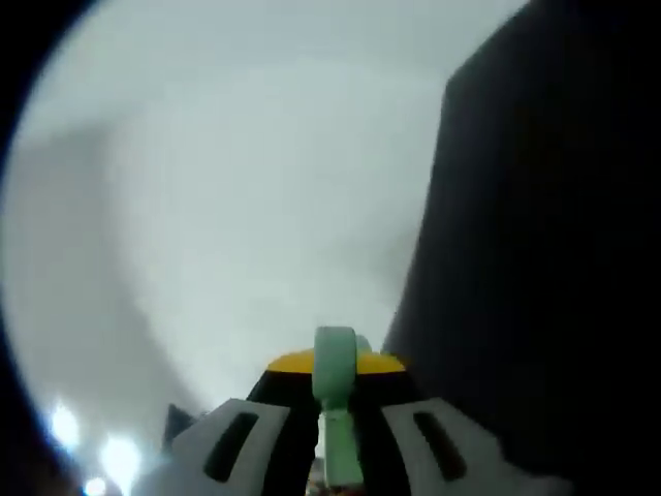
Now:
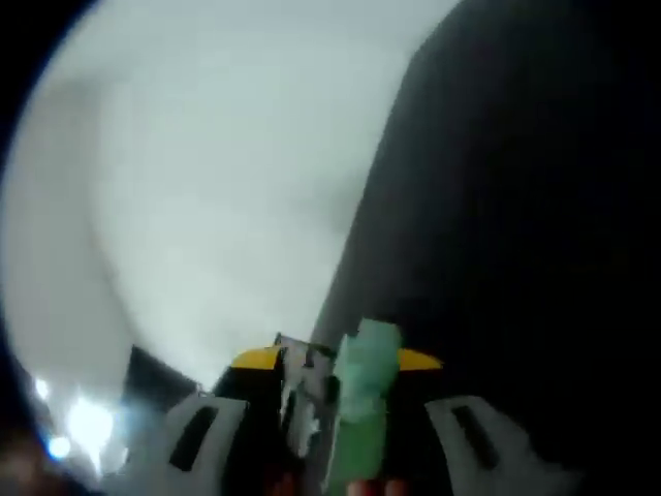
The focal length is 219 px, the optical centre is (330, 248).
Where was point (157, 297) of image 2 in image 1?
[195, 347]
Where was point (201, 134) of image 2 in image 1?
[233, 178]
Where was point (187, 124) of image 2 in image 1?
[215, 167]
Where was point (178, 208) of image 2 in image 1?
[214, 258]
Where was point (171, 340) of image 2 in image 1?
[212, 388]
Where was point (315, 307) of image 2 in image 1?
hidden
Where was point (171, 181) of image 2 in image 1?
[204, 230]
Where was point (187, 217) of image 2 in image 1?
[225, 268]
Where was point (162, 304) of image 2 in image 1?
[201, 354]
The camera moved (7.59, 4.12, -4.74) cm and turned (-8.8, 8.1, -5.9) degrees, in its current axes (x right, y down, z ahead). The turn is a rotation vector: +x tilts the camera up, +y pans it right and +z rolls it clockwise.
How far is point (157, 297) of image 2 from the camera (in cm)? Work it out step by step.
Match in image 1: (195, 347)
Lens distortion: too large to triangulate
Depth: about 99.7 cm
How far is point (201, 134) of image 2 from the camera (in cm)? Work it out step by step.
Match in image 1: (233, 178)
Lens distortion: too large to triangulate
Depth: about 54.0 cm
